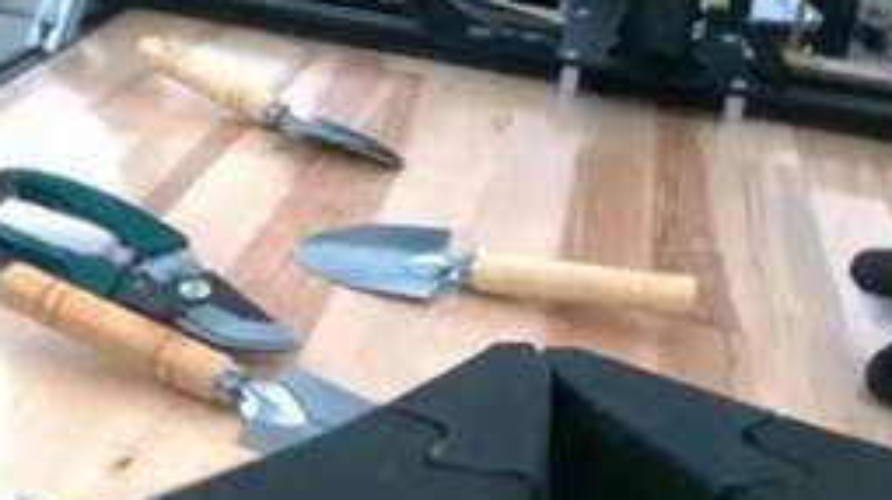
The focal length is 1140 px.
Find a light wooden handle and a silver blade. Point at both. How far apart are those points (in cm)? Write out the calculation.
Light wooden handle: pixel (64, 305), depth ≈ 40.2 cm
Silver blade: pixel (376, 260), depth ≈ 49.8 cm
Gap across the image ≈ 10.6 cm
Depth gap = 49.8 - 40.2 = 9.6 cm
Total distance = √(gap across the image² + depth gap²) = √(10.6² + 9.6²) = 14.3 cm
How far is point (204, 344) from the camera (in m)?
0.419
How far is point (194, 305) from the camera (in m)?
0.429
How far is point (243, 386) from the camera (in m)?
0.393
